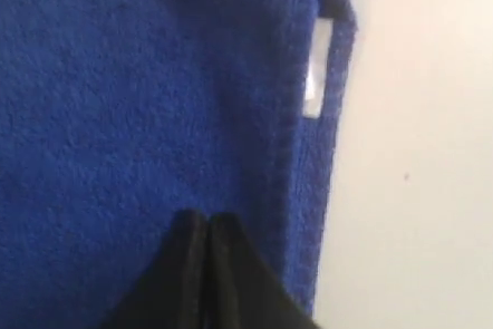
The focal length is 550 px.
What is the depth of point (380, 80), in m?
0.146
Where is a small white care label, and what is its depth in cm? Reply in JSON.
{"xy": [313, 95], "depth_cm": 14.5}
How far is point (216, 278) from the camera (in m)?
0.089
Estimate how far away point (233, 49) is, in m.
0.146
